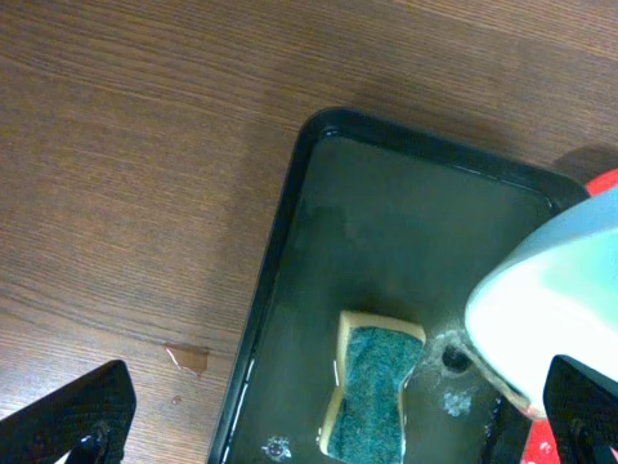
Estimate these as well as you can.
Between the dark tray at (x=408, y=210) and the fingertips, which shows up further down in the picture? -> The fingertips.
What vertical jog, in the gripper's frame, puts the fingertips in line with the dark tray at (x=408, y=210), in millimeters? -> 42 down
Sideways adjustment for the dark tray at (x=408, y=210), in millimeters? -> 46 to the right
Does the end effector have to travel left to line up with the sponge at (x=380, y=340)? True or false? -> False.
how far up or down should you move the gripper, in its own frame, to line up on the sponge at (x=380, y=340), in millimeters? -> 105 down
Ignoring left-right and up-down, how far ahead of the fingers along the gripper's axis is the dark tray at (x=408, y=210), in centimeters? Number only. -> 20
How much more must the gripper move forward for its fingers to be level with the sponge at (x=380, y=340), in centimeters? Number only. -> 14
